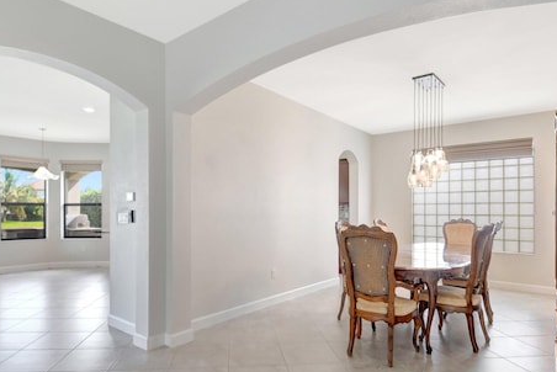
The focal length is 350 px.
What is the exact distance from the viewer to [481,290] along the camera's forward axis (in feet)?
10.9

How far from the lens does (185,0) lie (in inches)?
102

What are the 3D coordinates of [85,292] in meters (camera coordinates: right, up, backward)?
(-2.91, -1.61, -5.03)

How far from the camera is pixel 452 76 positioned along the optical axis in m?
3.98

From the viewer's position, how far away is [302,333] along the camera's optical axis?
11.0ft

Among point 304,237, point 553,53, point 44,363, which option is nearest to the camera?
point 44,363

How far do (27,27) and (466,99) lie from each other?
4.80 m

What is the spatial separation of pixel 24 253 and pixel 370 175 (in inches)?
283

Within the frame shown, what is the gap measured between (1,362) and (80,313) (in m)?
1.40

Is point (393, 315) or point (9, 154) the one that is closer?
point (393, 315)

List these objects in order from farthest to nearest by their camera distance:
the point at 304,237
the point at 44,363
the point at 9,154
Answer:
the point at 9,154 > the point at 304,237 > the point at 44,363

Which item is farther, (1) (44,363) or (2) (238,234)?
(2) (238,234)

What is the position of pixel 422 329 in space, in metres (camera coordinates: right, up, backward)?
(1.37, -1.39, -3.33)

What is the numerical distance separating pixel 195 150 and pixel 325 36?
1821mm

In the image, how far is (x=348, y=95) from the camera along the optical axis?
4.63 meters

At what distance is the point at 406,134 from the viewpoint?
6.53 metres

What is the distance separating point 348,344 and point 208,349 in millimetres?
1235

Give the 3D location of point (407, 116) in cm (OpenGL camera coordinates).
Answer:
(200, 107, -562)

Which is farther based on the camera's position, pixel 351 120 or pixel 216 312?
pixel 351 120

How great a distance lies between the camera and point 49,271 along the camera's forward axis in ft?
22.4

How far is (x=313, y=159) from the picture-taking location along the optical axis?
5.23 m

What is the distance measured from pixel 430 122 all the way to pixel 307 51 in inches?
166

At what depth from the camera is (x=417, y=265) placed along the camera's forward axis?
297cm
